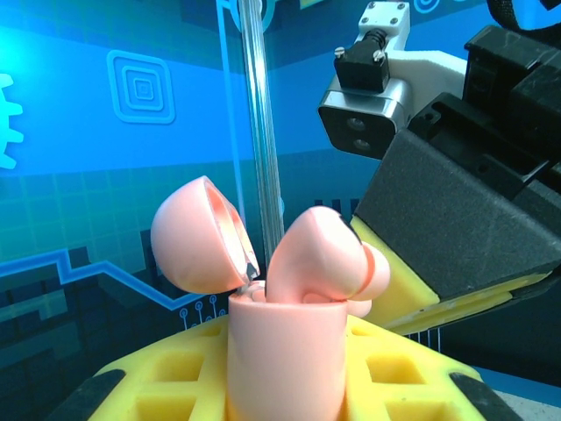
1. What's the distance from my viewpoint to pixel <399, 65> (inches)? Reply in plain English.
Pixel <399, 65> has a depth from the camera of 5.9 in.
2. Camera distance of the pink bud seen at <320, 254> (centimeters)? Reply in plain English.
Relative to the camera, the pink bud seen at <320, 254> sits at a depth of 5.9 cm.
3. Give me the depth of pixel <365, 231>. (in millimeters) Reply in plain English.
Measured from the camera, pixel <365, 231> is 108 mm away.
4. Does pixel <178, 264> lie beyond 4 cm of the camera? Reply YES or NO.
YES
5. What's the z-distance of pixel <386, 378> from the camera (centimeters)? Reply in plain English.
Along the camera's viewing axis, pixel <386, 378> is 6.9 cm out.
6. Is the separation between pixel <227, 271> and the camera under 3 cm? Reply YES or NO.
NO
